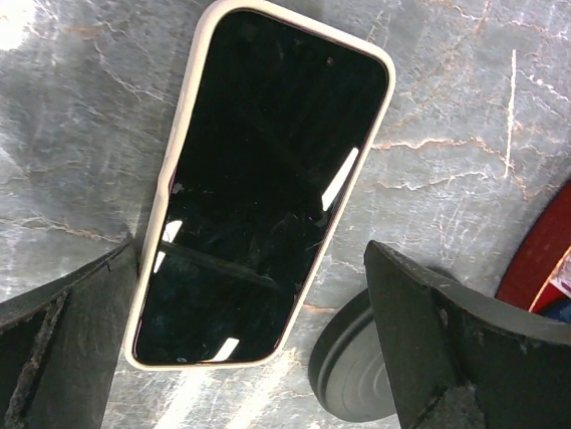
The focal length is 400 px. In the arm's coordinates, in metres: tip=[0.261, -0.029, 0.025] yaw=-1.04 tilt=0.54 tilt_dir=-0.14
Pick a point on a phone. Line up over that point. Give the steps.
Phone: pixel (284, 97)
Where the gripper would land: (244, 243)
Offset right in the image ≈ 0.016 m
Offset up in the image ≈ 0.055 m
Image right, in the arm's axes = (cos(yaw), sin(yaw)) = (cos(-1.04), sin(-1.04)) = (0.506, -0.862)
Image up, in the arm's axes = (-sin(yaw), cos(yaw)) = (0.862, 0.506)
Move = offset right × image right + offset up × image up = 0.016 × (0.506, -0.862) + 0.055 × (0.862, 0.506) = (0.056, 0.014) m
Target = tip + move = (0.261, -0.029) + (0.056, 0.014) = (0.317, -0.015) m
Distance to move = √(0.056² + 0.014²) = 0.058 m
Lined up before the move (within 0.02 m)? 0.058 ≥ 0.02, so no
